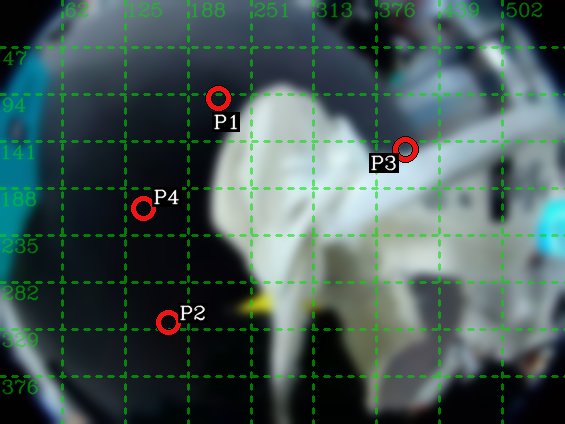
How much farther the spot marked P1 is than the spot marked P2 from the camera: 1.6 inches.
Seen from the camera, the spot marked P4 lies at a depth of 6.5 inches.
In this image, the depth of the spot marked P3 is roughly 12.0 inches.
